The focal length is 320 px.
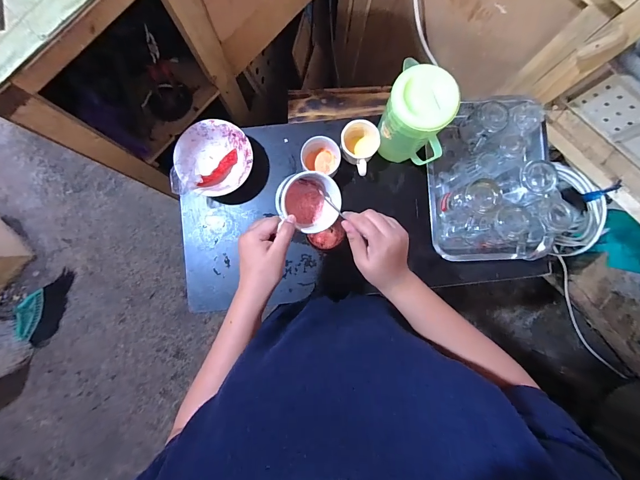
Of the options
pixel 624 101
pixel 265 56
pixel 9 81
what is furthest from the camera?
pixel 265 56

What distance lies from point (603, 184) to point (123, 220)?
5.307 feet

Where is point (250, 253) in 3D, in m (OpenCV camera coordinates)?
(-0.094, 0.018, 0.424)

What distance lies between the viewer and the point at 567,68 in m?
0.620

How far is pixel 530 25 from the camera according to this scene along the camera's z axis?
2.204 feet

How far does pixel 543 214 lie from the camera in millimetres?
616

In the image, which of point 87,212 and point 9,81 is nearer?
point 9,81

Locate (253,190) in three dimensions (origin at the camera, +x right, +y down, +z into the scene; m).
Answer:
(-0.148, -0.109, 0.699)

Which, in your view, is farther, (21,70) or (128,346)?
(128,346)

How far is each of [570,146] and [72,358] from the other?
1.832 metres

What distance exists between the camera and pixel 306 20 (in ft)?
2.782

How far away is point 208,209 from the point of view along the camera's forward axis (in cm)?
69.0

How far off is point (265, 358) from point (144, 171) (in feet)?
1.839

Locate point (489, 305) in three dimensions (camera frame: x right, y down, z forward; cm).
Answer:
(74.8, 29.0, 139.3)

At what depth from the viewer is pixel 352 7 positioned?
898mm

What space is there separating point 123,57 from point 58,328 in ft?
3.971

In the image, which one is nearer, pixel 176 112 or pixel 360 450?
pixel 360 450

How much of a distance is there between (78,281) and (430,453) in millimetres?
1553

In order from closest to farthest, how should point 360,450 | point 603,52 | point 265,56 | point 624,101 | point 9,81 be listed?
point 360,450, point 9,81, point 603,52, point 624,101, point 265,56

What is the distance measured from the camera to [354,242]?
0.411 meters

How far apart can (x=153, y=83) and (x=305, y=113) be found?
348 mm

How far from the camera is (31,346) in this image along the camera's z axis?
126.1 cm

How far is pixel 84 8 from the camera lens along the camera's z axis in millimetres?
412
